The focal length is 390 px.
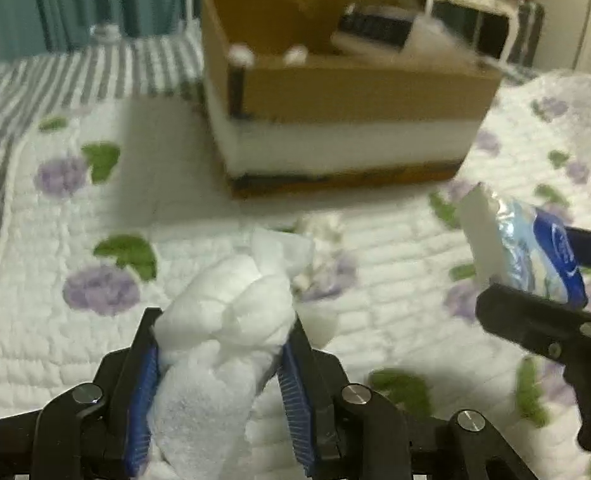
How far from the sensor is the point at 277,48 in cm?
37.3

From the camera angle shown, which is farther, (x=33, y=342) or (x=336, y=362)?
(x=33, y=342)

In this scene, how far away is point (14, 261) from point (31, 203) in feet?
0.174

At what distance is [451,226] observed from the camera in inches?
11.87

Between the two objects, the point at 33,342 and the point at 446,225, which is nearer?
the point at 33,342

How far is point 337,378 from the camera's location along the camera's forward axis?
3.50 inches

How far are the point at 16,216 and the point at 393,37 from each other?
309 millimetres

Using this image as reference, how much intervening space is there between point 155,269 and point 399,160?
0.196m

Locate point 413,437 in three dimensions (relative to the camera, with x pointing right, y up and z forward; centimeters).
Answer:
(2.6, -4.1, 7.1)

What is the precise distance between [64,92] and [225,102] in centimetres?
23.8

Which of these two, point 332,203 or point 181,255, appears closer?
point 181,255

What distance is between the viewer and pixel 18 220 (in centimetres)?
22.8

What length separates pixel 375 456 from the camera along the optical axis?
0.204 ft

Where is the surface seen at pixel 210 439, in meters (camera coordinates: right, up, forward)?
(-0.018, -0.048, 0.083)

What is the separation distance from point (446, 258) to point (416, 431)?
0.226m

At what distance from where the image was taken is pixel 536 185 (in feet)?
1.192

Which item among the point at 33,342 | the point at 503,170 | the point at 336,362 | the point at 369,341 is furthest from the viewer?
the point at 503,170

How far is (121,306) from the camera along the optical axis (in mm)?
209

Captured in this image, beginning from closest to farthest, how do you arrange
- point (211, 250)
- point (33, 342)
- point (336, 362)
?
point (336, 362) → point (33, 342) → point (211, 250)

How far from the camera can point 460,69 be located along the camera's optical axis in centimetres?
24.2

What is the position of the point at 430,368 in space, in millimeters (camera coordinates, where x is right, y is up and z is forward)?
(82, -75, 213)

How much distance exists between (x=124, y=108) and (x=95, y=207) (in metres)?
0.115

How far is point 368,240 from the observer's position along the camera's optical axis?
0.913 ft
